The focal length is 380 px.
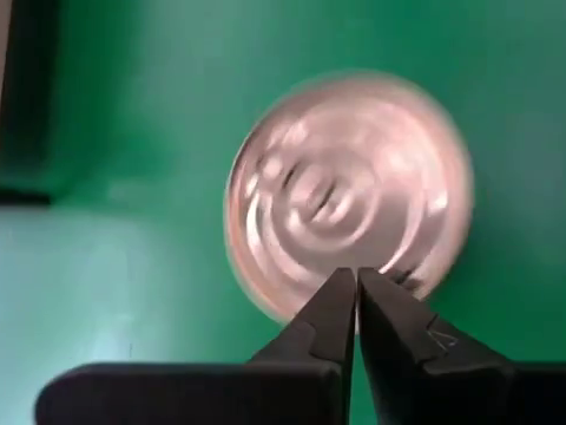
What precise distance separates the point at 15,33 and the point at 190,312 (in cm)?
26.8

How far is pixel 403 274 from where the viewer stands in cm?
11.0

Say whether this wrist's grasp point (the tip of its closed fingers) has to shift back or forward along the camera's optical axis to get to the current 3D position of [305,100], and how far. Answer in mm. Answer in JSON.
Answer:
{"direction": "forward", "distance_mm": 23}

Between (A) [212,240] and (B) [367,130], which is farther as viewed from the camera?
(A) [212,240]

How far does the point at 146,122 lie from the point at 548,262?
0.718 feet

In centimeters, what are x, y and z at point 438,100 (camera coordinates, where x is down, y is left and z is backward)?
(-4.7, -6.5, -15.5)

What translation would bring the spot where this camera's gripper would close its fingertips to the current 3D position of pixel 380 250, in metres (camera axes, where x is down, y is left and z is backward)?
(-0.008, -0.009, -0.007)

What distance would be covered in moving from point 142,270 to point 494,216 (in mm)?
183

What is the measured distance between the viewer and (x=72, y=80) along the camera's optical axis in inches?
10.78

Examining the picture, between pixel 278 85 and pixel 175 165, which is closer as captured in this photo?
pixel 278 85

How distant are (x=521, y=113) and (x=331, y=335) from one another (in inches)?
5.00

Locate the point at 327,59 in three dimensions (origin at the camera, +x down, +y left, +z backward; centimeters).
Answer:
(-7.3, -2.2, -18.3)

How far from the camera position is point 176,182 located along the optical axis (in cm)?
21.9

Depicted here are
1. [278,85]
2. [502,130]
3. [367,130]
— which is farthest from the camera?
[278,85]

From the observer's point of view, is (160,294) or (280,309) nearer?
(280,309)

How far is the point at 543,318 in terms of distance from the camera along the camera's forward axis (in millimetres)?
128

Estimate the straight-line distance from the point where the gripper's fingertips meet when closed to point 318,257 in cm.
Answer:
1.8

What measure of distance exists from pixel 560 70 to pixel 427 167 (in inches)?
3.00

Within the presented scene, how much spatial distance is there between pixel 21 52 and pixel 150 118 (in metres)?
0.153

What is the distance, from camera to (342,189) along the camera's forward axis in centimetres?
12.2

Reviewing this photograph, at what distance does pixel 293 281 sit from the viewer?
0.406ft

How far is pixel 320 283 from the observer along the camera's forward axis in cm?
12.0

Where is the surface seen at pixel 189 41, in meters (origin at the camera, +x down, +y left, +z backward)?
(-0.099, 0.054, -0.227)

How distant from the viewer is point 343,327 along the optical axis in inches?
2.67

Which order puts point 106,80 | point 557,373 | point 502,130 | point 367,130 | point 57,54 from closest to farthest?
point 557,373 → point 367,130 → point 502,130 → point 106,80 → point 57,54

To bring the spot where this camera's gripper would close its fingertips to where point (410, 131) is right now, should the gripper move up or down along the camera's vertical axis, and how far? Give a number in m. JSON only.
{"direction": "up", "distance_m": 0.045}

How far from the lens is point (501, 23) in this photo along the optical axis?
5.78 inches
